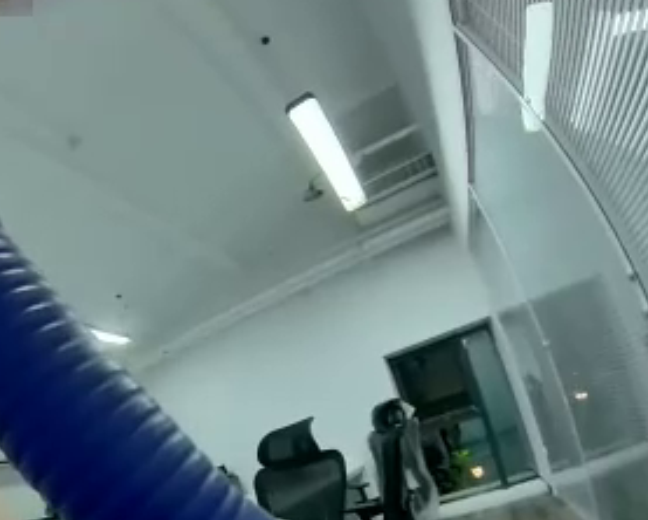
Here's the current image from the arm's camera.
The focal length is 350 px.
Which is closer: the point at x=214, y=394, the point at x=319, y=190?
The point at x=319, y=190.
distance camera the point at x=307, y=364
Use m.
Approximately 4.02 m.
I'd like the distance from the camera to the point at x=506, y=202. Use m.
Approximately 1.96 m.
For the point at x=410, y=268 and the point at x=148, y=167, which is farther from the camera?
The point at x=410, y=268.
If I'm looking through this camera, how far away is the point at x=401, y=293? Use m.
Approximately 3.91 m.
Estimate the true distance between the point at x=307, y=364 and the point at x=319, y=190. Use m.
Approximately 2.04 m.
